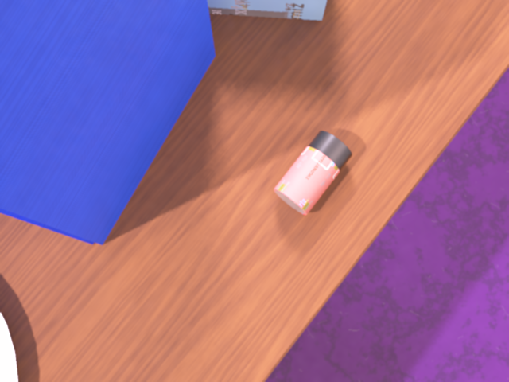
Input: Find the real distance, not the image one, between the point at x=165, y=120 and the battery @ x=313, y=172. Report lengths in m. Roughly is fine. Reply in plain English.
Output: They're about 0.12 metres apart.
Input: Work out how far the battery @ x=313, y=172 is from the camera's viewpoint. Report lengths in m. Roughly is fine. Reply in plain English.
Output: Approximately 0.52 metres.
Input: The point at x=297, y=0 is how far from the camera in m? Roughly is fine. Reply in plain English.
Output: 0.54 metres.
